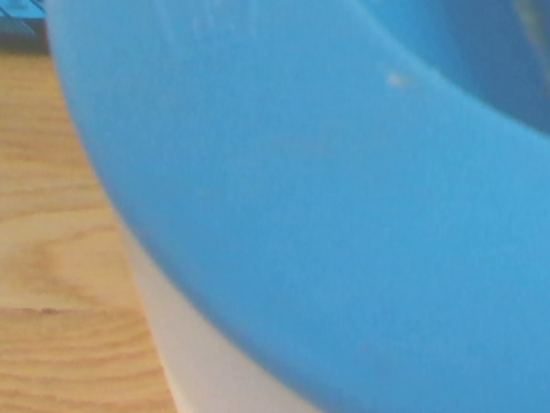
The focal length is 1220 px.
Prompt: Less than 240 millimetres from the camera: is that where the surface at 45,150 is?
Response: no

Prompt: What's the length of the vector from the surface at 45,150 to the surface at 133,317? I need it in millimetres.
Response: 69

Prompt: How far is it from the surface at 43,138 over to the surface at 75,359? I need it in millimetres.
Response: 81

